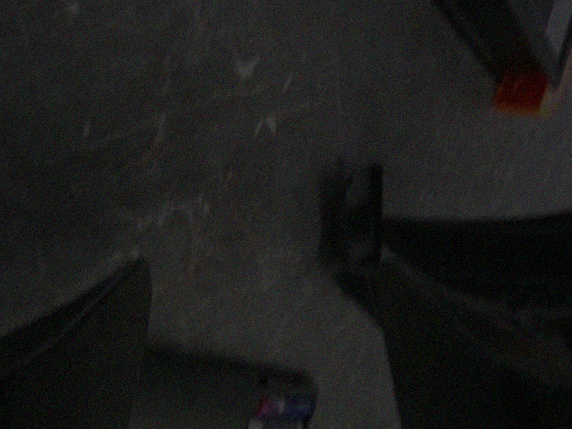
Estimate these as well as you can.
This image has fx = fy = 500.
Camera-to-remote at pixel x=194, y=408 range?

18.2 cm

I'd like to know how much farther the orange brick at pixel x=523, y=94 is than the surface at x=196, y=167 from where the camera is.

16.7 cm

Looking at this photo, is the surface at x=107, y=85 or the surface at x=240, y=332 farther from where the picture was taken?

The surface at x=240, y=332

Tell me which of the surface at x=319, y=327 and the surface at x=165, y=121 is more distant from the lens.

The surface at x=319, y=327

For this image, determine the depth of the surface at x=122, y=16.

13.9 cm

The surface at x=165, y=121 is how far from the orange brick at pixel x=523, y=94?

27.3 cm

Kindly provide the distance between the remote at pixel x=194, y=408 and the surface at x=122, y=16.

13.5 cm

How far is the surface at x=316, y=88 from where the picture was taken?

20.9 cm

